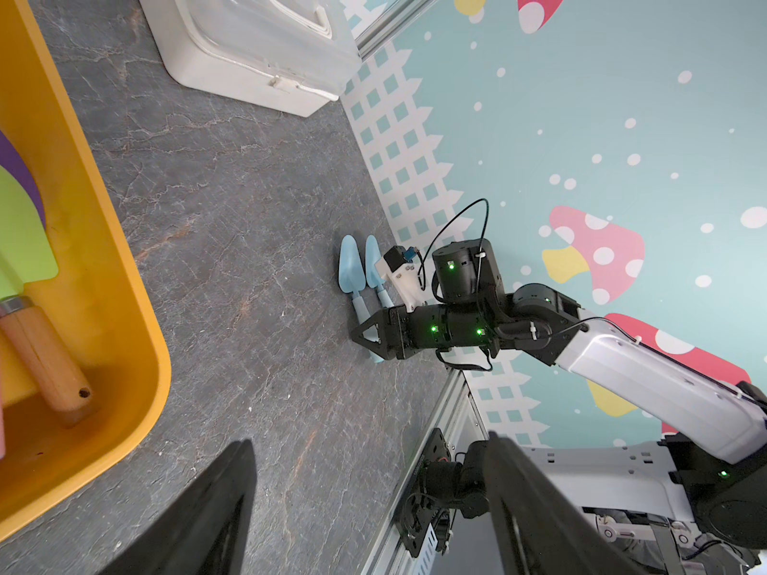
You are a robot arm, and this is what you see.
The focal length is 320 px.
Is less or more of the wooden handle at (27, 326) found on the photo's left half than on its right half? Format: JSON
=> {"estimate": "more"}
Which of the gripper's sides, right or left, faces the wooden handle from the wrist camera's view? Format: JSON
=> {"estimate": "left"}
